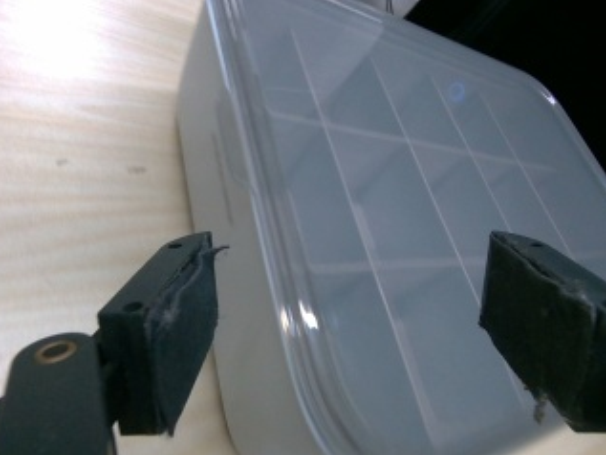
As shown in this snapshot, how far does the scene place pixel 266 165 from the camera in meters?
0.138

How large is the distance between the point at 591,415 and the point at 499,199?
21.6 centimetres

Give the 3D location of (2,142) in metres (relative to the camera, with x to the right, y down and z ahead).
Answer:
(-0.134, -0.038, 0.189)

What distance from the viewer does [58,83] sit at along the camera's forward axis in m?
0.218

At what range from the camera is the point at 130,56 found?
0.825ft

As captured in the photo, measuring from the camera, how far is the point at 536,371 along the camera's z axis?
7.9 cm

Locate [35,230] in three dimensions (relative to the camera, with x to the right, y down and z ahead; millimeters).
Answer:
(-112, 1, 178)

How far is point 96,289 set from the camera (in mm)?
177

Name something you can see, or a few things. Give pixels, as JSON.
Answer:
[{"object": "box", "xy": [392, 190]}]

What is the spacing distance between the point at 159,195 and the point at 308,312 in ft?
0.410

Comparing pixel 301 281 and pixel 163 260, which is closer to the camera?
pixel 163 260

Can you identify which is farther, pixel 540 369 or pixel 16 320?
pixel 16 320

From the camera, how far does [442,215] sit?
22.6cm

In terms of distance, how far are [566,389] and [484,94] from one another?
0.976ft

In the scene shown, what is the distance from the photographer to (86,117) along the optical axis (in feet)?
0.710

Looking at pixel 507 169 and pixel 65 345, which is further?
pixel 507 169

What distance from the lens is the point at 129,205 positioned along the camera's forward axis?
0.203 meters

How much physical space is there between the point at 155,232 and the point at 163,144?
2.20 inches
